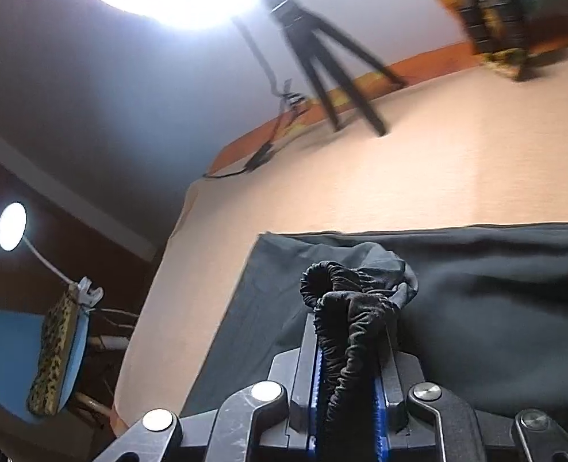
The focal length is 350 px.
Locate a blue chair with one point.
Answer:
[20, 361]

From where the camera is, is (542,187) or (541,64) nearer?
(542,187)

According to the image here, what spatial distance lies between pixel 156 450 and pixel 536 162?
0.295 m

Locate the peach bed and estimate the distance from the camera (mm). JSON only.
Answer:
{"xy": [451, 171], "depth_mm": 290}

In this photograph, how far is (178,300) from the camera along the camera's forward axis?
0.550 m

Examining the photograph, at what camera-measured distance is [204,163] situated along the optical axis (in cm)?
85.8

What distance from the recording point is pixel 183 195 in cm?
109.0

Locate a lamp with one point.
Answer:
[12,228]

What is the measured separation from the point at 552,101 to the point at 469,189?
0.395 feet

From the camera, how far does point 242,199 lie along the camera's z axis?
56.3 centimetres

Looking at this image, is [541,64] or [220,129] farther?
[220,129]

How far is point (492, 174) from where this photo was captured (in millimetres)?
256

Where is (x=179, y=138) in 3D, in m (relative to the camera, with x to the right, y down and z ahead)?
(-0.251, -0.212, 0.801)

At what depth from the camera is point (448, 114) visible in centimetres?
33.0

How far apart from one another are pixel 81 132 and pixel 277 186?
806 millimetres

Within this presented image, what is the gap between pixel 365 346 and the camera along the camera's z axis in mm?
96

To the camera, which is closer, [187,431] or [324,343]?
[187,431]

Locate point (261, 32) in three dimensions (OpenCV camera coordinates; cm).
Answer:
(-4.1, -28.8, 46.9)

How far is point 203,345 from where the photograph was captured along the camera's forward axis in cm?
42.9

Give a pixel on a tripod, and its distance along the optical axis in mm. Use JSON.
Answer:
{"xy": [330, 67], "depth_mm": 367}

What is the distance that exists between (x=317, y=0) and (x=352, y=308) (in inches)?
18.04
